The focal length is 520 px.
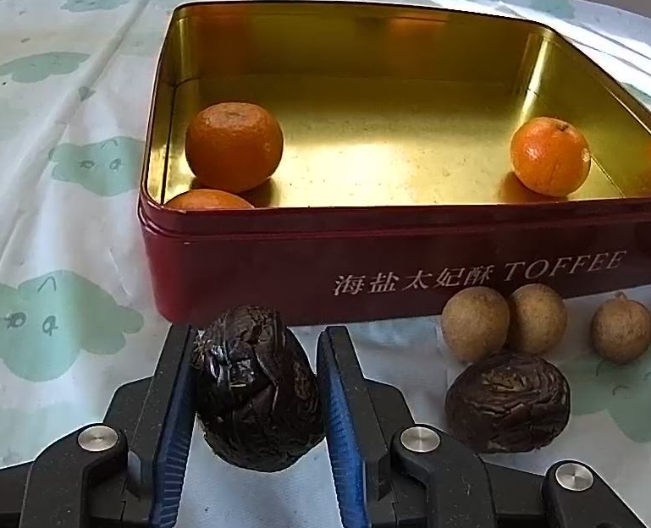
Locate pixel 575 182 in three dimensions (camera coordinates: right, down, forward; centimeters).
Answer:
(12.2, -3.6, 23.1)

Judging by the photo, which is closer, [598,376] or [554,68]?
[598,376]

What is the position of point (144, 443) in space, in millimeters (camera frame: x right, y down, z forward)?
(-29, 30, 79)

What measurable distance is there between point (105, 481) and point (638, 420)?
0.574 feet

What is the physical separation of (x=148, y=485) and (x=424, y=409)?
10.6 cm

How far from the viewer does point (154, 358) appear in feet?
0.53

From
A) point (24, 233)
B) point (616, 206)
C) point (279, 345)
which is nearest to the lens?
point (279, 345)

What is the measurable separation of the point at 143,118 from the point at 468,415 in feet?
0.70

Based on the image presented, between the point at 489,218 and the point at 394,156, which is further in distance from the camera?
the point at 394,156

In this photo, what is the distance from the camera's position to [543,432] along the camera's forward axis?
0.14 meters

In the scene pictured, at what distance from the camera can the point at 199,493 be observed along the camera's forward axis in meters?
0.13

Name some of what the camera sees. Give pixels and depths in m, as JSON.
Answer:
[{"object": "red toffee tin", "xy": [423, 262], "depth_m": 0.163}, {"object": "dark wrinkled passion fruit", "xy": [258, 406], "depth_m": 0.102}]

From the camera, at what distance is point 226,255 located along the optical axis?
5.79 inches

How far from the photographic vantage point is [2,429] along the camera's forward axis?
5.25 inches

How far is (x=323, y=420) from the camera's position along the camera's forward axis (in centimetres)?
11.0

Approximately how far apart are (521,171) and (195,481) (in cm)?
19.6

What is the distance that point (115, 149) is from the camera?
0.763ft

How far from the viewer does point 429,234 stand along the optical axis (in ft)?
0.50
